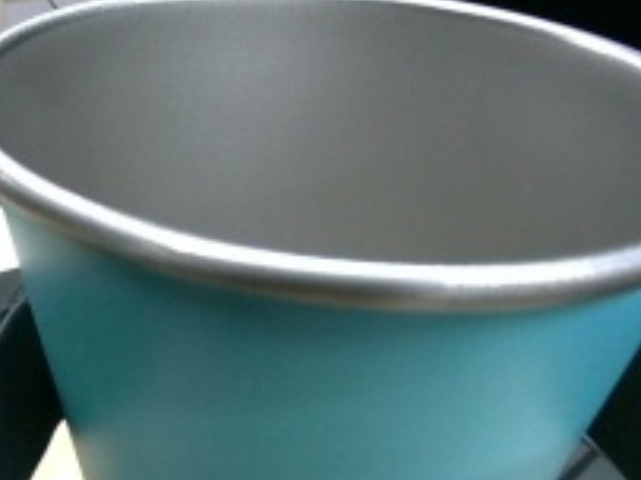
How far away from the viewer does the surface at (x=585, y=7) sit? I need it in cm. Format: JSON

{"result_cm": 95.5}

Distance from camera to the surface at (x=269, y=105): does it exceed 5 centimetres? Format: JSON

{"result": true}

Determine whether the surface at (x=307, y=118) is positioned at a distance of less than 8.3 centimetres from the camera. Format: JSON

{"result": false}

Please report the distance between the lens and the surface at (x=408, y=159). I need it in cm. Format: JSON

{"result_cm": 11.3}

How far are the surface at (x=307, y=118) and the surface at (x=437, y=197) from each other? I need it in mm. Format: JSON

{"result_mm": 25}

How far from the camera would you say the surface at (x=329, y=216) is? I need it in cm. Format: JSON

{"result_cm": 11.9}

